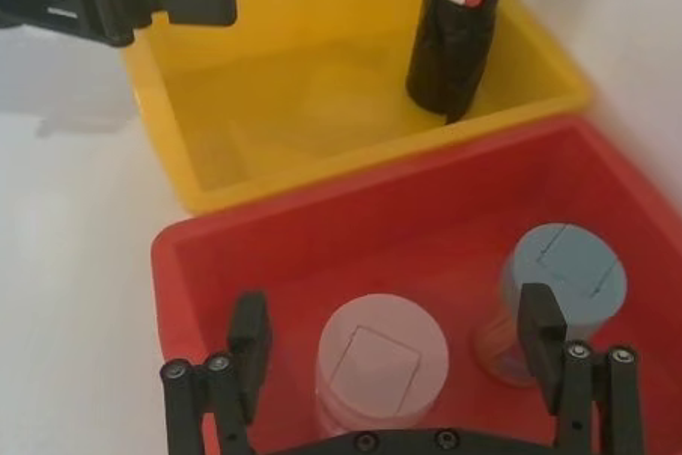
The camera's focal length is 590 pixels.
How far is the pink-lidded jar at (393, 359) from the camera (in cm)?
21.6
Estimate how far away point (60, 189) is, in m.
0.343
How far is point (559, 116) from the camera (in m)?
0.326
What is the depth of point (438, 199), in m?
0.320
